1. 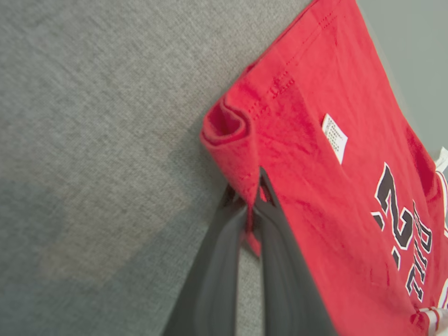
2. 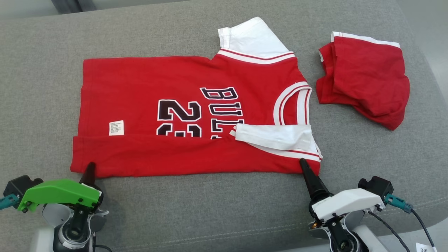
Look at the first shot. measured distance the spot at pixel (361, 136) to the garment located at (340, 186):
65 mm
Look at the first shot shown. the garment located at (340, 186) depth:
139 mm
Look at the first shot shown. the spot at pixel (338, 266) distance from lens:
146 mm
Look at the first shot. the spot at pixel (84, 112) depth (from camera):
80 mm
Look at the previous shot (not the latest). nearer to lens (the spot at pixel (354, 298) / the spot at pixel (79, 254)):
The spot at pixel (79, 254)
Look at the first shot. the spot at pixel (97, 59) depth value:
82 mm
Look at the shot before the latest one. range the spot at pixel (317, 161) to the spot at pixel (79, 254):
121 mm
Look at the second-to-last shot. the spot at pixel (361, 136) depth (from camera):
176 mm
